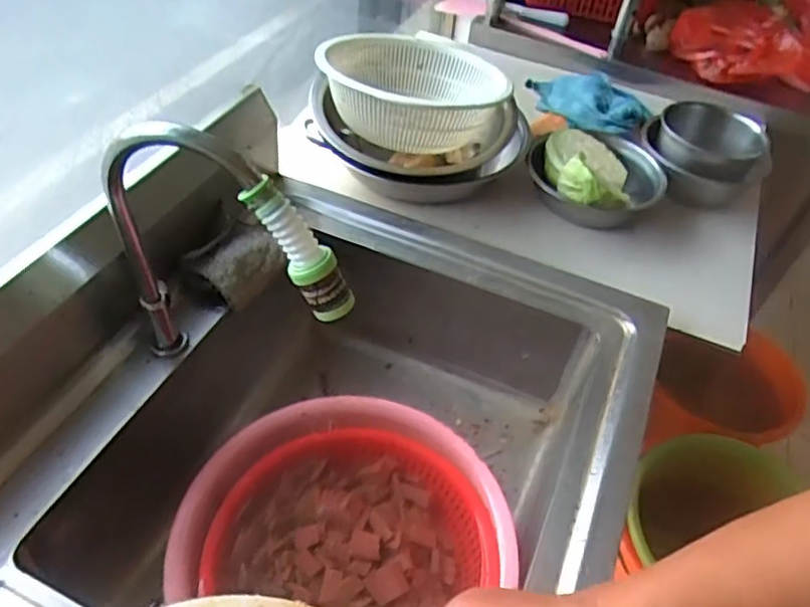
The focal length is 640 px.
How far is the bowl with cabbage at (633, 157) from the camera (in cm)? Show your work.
Opposite edges: (531, 180), (668, 182)
Real size ≈ 20.2 cm
Apparent size = √((668 − 531)² + (182 − 180)²) = 137 px
Distance from the camera = focal length × real size / apparent size = 640 × 20.2 / 137 = 94.4 cm
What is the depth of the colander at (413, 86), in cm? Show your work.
Opposite edges: (314, 56), (513, 92)
Real size ≈ 29.9 cm
Apparent size = √((513 − 314)² + (92 − 56)²) = 202 px
Distance from the camera = focal length × real size / apparent size = 640 × 29.9 / 202 = 94.7 cm
